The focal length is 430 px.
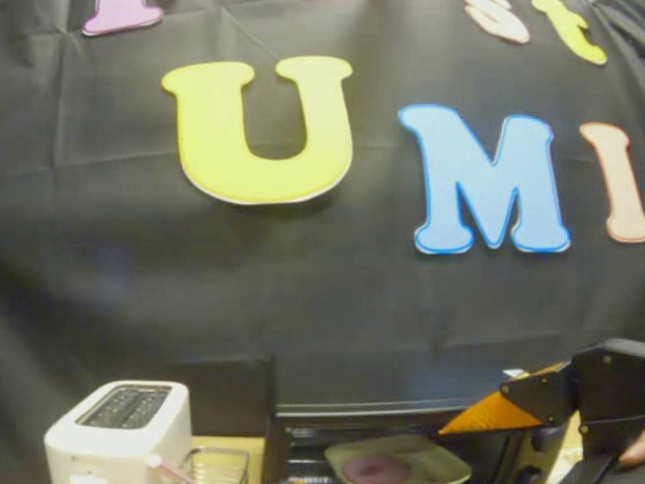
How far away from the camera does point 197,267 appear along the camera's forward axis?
28.34 inches

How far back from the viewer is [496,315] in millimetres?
788

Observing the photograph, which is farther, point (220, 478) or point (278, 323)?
point (278, 323)

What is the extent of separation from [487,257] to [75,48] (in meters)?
0.996

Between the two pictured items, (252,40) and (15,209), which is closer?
(15,209)

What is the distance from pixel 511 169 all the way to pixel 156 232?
744mm

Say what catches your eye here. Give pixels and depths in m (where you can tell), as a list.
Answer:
- white toaster [119,463]: 0.328 m
- pale green plate [396,470]
- black electric oven [362,410]: 0.389 m

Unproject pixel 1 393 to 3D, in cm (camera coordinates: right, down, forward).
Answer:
(-62.3, 33.9, 60.7)

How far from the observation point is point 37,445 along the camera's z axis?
2.065 feet

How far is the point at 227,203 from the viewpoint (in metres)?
0.737

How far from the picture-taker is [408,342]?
761 mm

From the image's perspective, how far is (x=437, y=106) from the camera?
0.839 metres

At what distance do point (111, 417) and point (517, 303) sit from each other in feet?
2.512

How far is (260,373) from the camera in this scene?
2.362 ft

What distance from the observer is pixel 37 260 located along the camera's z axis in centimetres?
65.8

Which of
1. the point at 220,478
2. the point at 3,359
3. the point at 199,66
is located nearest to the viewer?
the point at 220,478

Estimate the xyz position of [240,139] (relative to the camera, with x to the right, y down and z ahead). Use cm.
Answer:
(-13.9, -21.8, 75.8)

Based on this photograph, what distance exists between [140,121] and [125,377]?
1.862 ft
